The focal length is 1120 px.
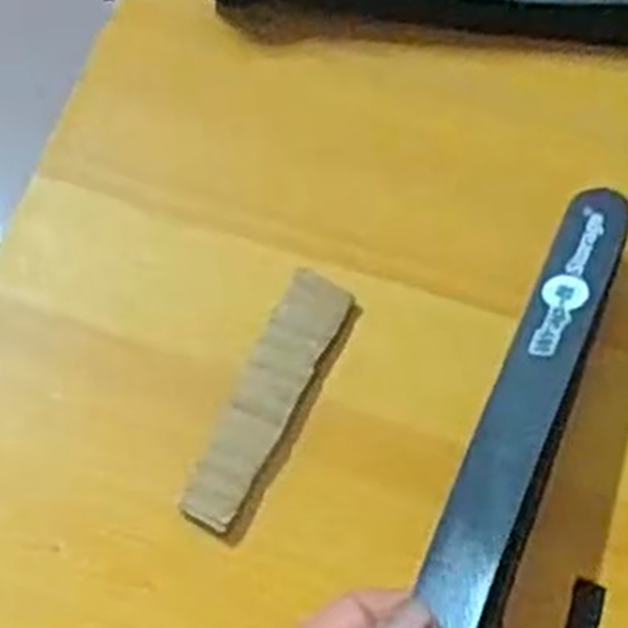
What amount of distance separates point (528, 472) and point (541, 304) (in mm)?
59

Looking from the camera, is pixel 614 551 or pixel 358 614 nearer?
pixel 358 614

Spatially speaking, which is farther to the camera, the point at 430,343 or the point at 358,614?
the point at 430,343

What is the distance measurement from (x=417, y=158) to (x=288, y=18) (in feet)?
0.226

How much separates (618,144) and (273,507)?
170 mm

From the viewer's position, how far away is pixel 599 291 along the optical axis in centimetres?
33.0

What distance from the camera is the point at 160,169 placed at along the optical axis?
0.382 metres

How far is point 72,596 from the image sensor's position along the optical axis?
318 mm

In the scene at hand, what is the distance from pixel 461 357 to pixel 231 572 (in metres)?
0.099

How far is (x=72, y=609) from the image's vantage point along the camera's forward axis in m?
0.316

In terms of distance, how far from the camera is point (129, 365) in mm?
347

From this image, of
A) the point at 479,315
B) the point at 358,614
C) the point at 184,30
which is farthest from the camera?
the point at 184,30

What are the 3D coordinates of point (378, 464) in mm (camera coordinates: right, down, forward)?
(19, 45, 336)

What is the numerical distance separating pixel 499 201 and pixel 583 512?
0.359 ft

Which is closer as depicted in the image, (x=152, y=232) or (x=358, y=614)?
(x=358, y=614)

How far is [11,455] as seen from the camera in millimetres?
333

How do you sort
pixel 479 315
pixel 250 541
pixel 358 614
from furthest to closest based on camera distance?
pixel 479 315
pixel 250 541
pixel 358 614

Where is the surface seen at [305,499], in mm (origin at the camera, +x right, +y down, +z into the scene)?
(-2, 55, 331)

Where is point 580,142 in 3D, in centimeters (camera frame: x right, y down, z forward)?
(8.9, -5.7, 38.5)

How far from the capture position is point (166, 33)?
0.400m

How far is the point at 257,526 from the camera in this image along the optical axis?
327mm

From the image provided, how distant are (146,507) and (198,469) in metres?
0.019

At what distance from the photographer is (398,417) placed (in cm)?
34.3
